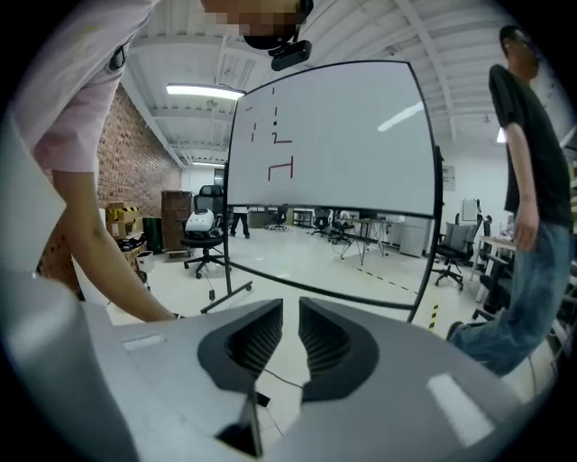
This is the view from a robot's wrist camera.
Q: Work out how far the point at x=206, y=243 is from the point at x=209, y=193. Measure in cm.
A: About 81.5 centimeters apart.
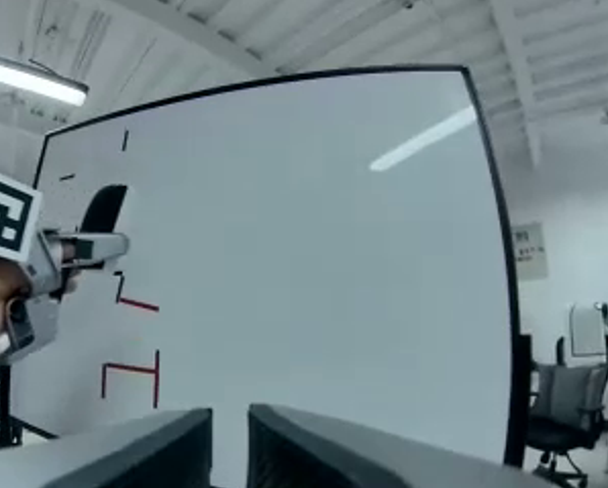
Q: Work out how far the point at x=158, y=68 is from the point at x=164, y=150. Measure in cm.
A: About 183.6 centimeters apart.
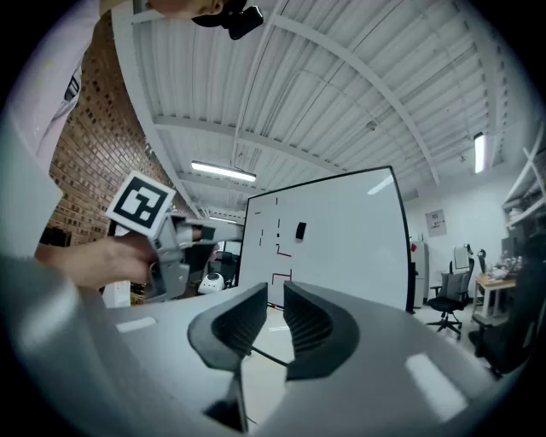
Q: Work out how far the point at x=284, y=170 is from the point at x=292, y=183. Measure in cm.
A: About 53.1 centimeters apart.
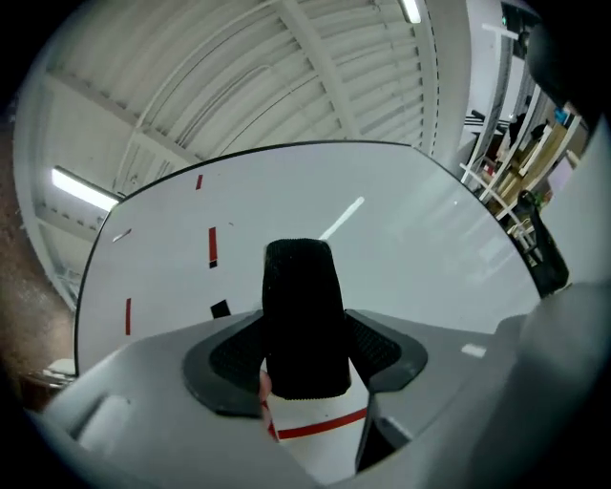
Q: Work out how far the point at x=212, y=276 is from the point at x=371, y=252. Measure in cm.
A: About 20.2 centimeters apart.
